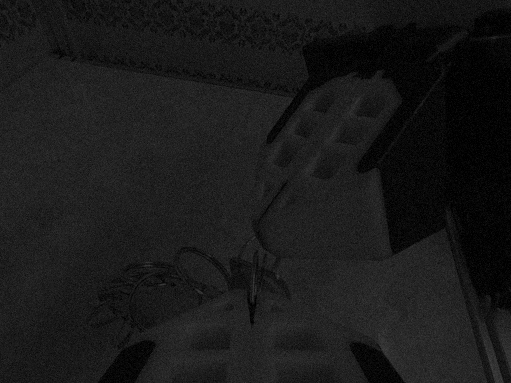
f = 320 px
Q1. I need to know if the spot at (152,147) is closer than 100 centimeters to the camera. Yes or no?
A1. yes

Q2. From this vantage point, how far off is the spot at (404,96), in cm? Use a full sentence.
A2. The spot at (404,96) appears at a camera distance of 8.8 centimeters.

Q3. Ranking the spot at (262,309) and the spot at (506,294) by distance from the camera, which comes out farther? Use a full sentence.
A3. From the camera's viewpoint, the farther of the spot at (262,309) and the spot at (506,294) is the spot at (506,294).

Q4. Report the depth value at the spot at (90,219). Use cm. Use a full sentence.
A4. The scene depth at the spot at (90,219) is 37.0 centimeters.

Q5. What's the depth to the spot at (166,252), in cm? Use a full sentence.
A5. The camera's distance to the spot at (166,252) comes out to 34.9 centimeters.

